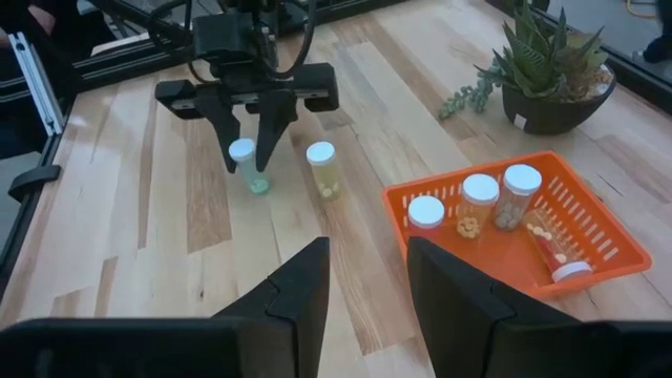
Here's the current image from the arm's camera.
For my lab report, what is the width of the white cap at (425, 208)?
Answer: 1.0 inches.
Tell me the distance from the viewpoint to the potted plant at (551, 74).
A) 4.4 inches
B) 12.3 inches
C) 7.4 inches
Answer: B
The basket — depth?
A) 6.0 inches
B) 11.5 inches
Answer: B
